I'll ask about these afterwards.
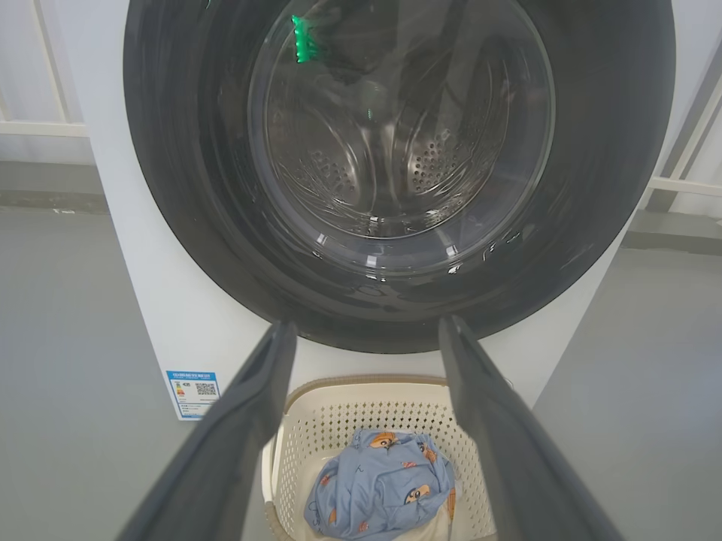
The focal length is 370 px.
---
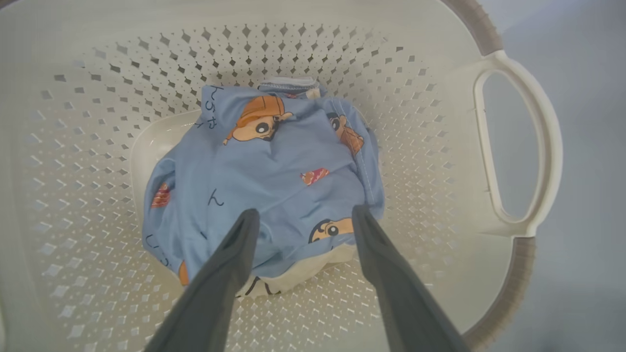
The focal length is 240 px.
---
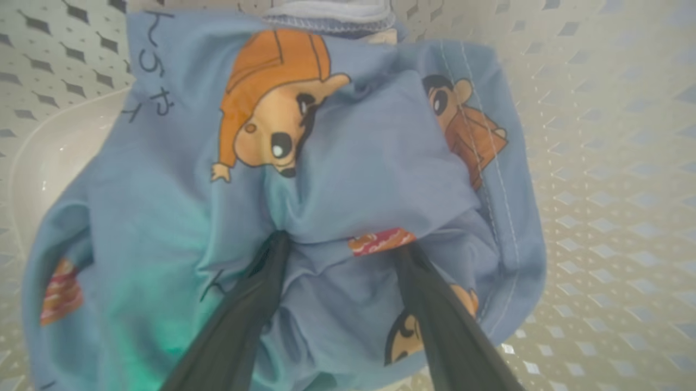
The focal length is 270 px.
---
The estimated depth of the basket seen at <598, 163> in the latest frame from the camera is 10.6 cm.
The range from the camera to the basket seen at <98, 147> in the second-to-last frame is 15.8 cm.
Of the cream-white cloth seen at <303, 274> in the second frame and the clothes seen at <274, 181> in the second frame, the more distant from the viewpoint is the cream-white cloth.
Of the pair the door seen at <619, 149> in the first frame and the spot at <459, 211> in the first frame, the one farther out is the spot at <459, 211> in the first frame.
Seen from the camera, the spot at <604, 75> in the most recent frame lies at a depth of 9.2 cm.
